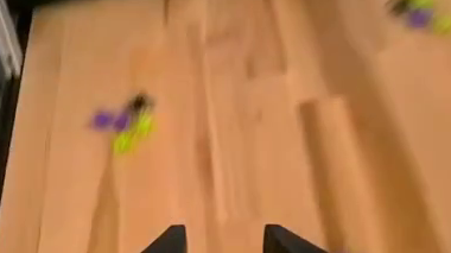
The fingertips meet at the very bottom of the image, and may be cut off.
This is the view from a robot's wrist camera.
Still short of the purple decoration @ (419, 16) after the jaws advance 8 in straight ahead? yep
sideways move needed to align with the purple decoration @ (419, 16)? right by 8.8 in
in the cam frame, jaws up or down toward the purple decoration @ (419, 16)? up
